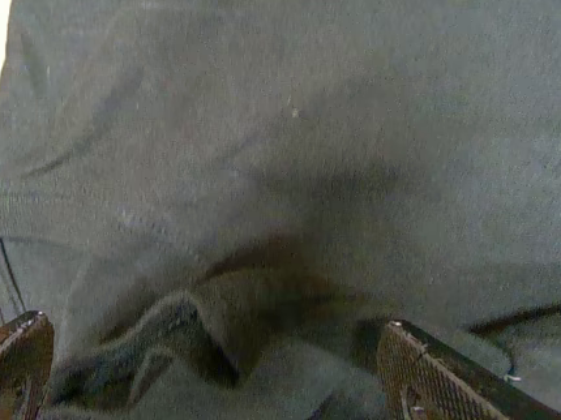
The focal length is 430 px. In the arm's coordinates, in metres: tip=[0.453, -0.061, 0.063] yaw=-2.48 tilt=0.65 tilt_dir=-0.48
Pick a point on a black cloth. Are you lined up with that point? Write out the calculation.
Black cloth: pixel (309, 144)
Spot straight below the gripper: (265, 303)
Gap right in the image ≈ 0.016 m
Gap up in the image ≈ 0.058 m
Image right, in the arm's axes = (cos(yaw), sin(yaw)) = (cos(-2.48), sin(-2.48)) = (-0.789, -0.614)
Image up, in the arm's axes = (-sin(yaw), cos(yaw)) = (0.614, -0.789)
Move = gap right · image right + gap up · image up = 0.016 · (-0.789, -0.614) + 0.058 · (0.614, -0.789) = (0.023, -0.056) m
Target = tip + move = (0.453, -0.061) + (0.023, -0.056) = (0.476, -0.117) m
Distance to move = √(0.023² + (-0.056)²) = 0.061 m
Lined up (within 0.02 m)? 0.061 ≥ 0.02, so no
